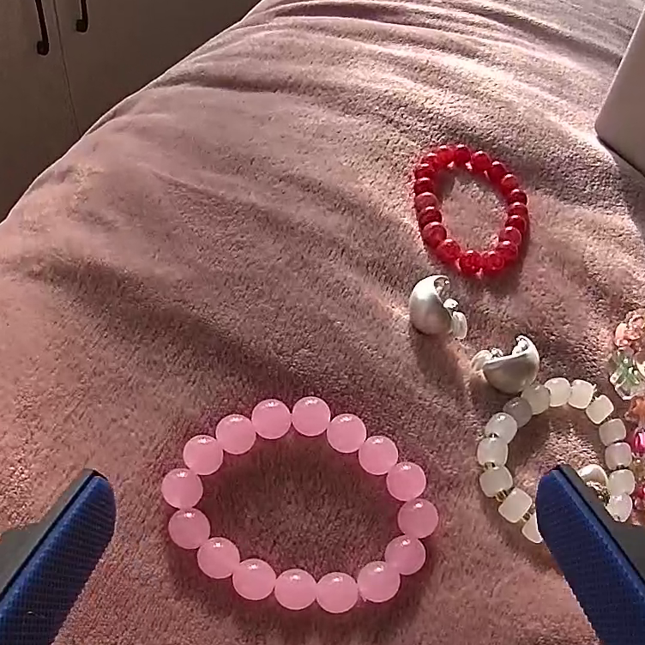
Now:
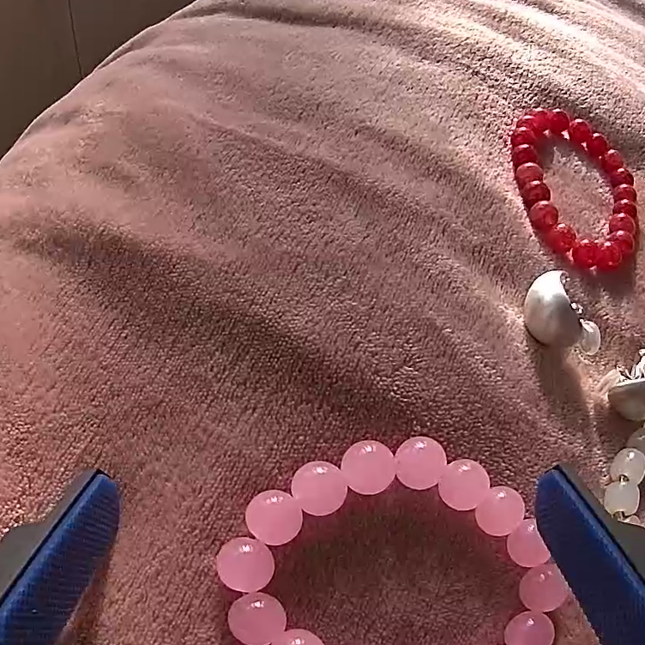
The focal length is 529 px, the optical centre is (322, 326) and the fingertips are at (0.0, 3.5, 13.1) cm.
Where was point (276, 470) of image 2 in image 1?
[208, 423]
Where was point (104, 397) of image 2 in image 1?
[88, 376]
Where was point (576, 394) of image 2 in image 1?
[453, 371]
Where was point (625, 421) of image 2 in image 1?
[500, 393]
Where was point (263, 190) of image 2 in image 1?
[205, 228]
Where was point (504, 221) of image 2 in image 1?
[397, 241]
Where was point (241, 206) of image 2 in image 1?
[188, 240]
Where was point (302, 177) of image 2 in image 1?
[235, 217]
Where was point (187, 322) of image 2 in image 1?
[149, 324]
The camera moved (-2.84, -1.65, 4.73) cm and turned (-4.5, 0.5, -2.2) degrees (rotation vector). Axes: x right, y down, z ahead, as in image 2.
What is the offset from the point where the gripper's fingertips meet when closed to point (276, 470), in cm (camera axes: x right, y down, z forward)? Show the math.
In image 1: (208, 423)
Lens distortion: small
With the camera's turn undone = (208, 423) rotated by (4.5, -0.5, 2.2) degrees = (202, 376)
Disparity in y = 376 − 470 = -94 px
Pixels from centre = 376 − 326 = 50 px
Depth = (focal length × move down − pixels from centre × move ahead) ÷ disparity = (529 × (-1.65) − 50 × 4.73) ÷ (-94) = (-872.85 − 236.5) ÷ (-94) = -1109.35 ÷ (-94) = 11.8 cm
Right of the camera = (x − centre x) × depth ÷ focal length = (276 − 322) × 11.8 ÷ 529 = -1.0 cm
Down from the camera = (y − centre y) × depth ÷ focal length = (470 − 326) × 11.8 ÷ 529 = 3.2 cm
From the fingertips = (right, down, depth) − fingertips = (-1.0, 3.2, 11.8) − (0.0, 3.5, 13.1) = (-1.0, -0.3, -1.3) cm
Between the fingers? yes
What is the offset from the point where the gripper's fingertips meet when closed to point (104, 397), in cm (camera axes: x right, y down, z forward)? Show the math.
In image 1: (88, 376)
Lens distortion: significant, but it mostly cancels in the depth
With the camera's turn undone = (88, 376) rotated by (4.5, -0.5, 2.2) degrees = (82, 325)
Disparity in y = 325 − 397 = -72 px
Pixels from centre = 325 − 326 = -1 px
Depth = (focal length × move down − pixels from centre × move ahead) ÷ disparity = (529 × (-1.65) − (-1) × 4.73) ÷ (-72) = (-872.85 − (-4.73)) ÷ (-72) = -868.12 ÷ (-72) = 12.1 cm
Right of the camera ≈ -5.3 cm
Down from the camera ≈ 1.7 cm
From the fingertips = (right, down, depth) − fingertips = (-5.3, 1.7, 12.1) − (0.0, 3.5, 13.1) = (-5.3, -1.8, -1.0) cm
Between the fingers? no
